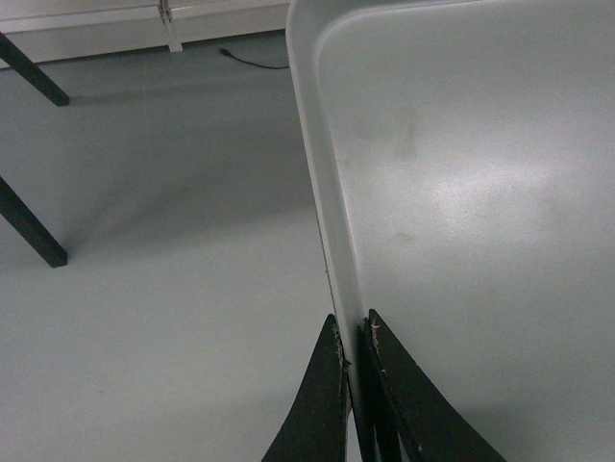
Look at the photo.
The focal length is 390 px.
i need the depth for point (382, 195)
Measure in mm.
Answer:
Somewhere near 116 millimetres.
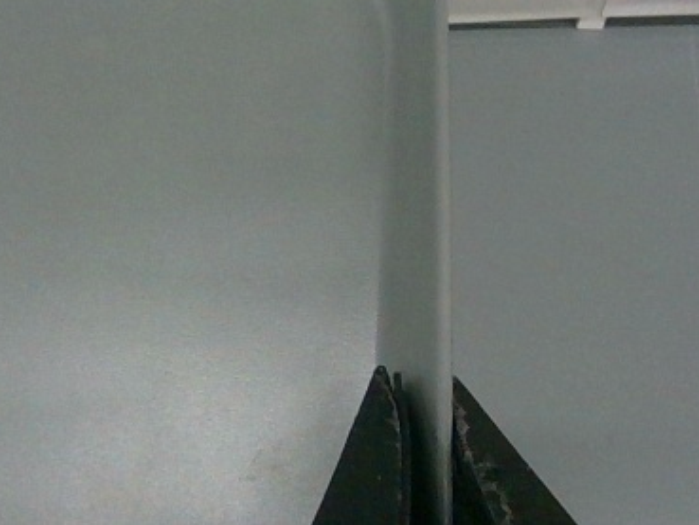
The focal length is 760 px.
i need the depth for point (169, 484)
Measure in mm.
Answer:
Somewhere near 102 millimetres.
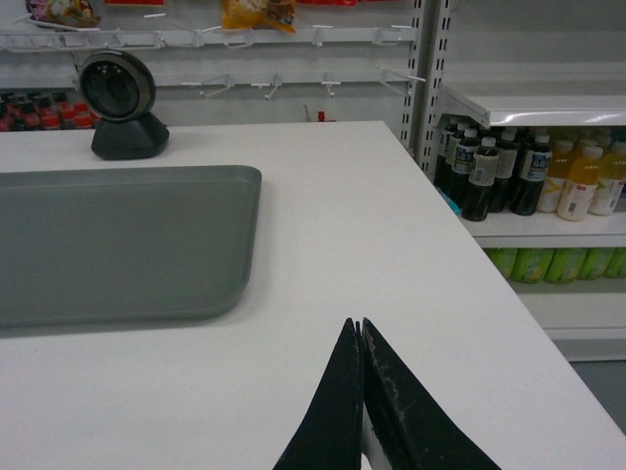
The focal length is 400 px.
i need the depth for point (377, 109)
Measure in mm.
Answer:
Somewhere near 1169 millimetres.
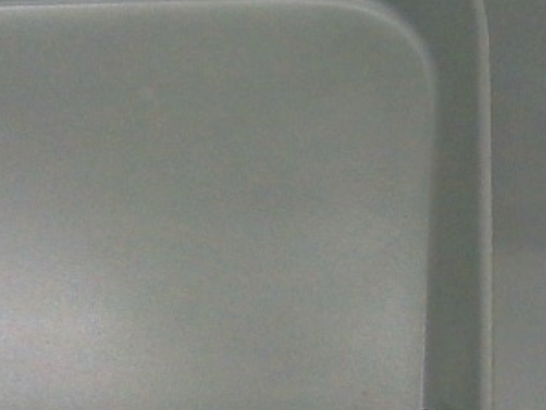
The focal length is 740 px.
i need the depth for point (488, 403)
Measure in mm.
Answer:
Somewhere near 82 millimetres.
